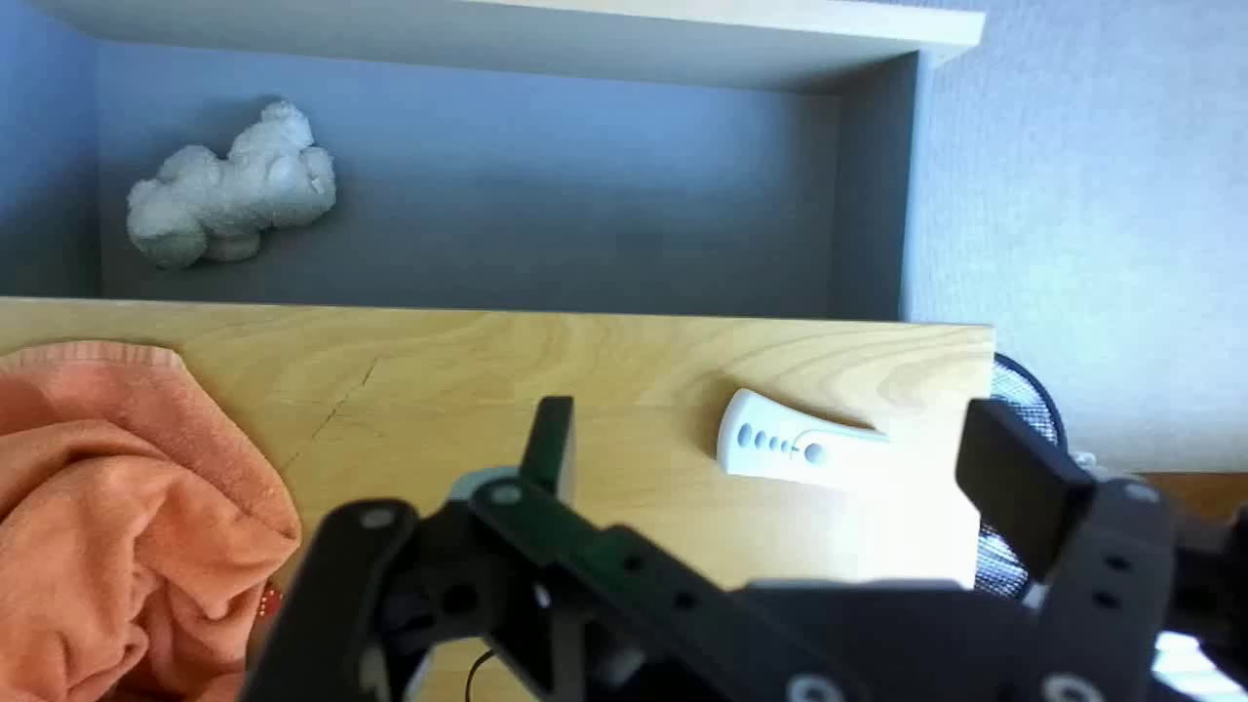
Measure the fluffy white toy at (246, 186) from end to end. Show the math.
Actual span: about 18.7 cm
Edges: (134, 243), (322, 149)
Span in pixels = sqrt((322 - 134)^2 + (243 - 149)^2) = 210 px
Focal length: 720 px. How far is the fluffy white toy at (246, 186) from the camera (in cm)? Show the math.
Depth = focal length * actual span / span in pixels = 720 * 18.7 / 210 = 64.1 cm
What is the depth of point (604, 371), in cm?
52.2
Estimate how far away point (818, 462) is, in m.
0.527
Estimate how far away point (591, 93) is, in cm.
76.8
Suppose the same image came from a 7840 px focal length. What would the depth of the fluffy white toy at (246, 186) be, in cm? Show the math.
Depth = focal length * actual span / span in pixels = 7840 * 18.7 / 210 = 698.1 cm
